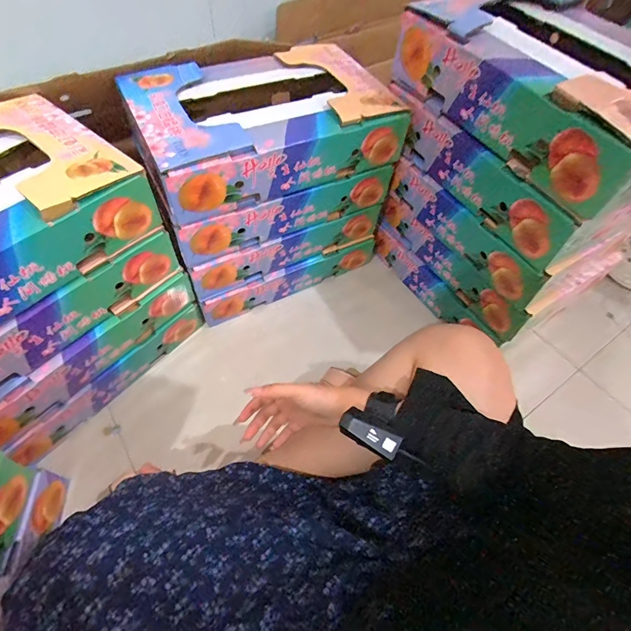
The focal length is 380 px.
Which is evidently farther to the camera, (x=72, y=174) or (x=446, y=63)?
(x=446, y=63)

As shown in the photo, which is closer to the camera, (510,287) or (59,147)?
(59,147)

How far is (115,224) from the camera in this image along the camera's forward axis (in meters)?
0.496

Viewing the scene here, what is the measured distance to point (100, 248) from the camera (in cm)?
50.5

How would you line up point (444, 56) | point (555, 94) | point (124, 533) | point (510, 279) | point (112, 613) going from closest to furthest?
point (112, 613), point (124, 533), point (555, 94), point (444, 56), point (510, 279)

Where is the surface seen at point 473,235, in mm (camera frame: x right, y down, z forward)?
(261, -132, 624)

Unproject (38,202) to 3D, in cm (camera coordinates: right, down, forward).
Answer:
(-30.6, -12.5, 41.9)

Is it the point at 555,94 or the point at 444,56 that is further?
the point at 444,56

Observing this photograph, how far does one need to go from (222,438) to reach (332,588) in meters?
0.337

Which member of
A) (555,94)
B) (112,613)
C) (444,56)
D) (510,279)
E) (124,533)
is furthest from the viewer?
(510,279)

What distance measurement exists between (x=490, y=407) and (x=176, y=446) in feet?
1.677

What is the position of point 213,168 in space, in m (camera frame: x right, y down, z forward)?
(-0.137, -0.198, 0.509)

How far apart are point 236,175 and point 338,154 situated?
168mm

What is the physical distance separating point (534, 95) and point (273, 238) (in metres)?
0.430

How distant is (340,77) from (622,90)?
0.393 meters

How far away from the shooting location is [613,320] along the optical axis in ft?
2.782

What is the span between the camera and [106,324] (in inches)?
22.83

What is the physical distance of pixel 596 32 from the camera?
0.492 m

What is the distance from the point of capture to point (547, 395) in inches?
30.29

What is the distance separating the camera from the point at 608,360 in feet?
2.818

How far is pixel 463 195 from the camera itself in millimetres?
602

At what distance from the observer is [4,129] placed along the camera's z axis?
48.2 centimetres

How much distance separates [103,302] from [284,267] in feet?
1.098
